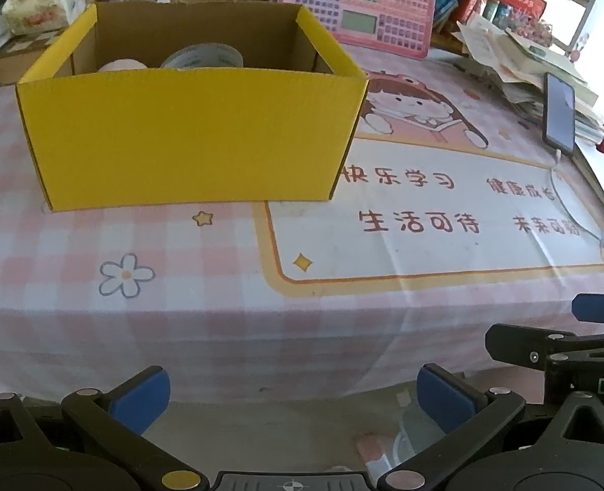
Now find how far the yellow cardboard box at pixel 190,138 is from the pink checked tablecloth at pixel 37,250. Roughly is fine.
6 in
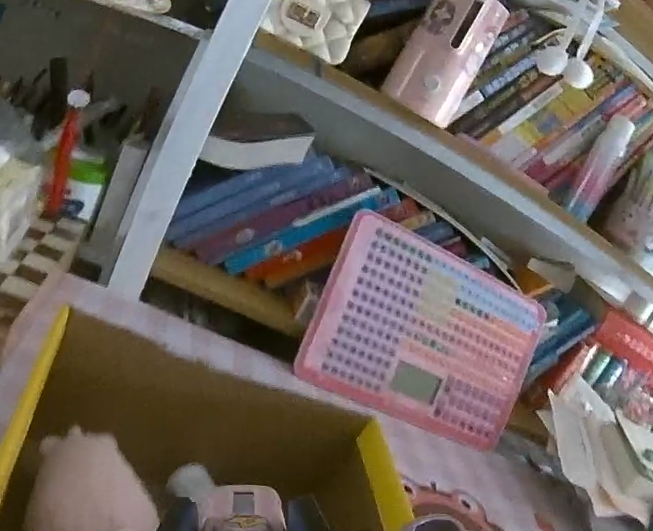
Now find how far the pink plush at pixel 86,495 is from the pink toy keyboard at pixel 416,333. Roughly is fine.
21 in
